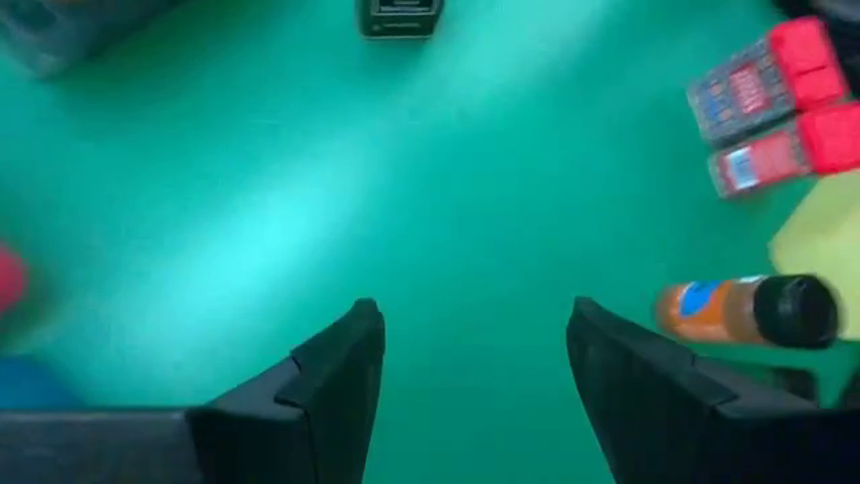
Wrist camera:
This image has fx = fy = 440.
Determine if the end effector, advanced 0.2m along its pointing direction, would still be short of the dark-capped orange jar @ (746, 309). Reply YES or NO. NO
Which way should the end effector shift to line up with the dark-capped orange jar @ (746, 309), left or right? Right
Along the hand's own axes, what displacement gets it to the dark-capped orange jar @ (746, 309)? Right by 0.183m; down by 0.073m; forward by 0.142m
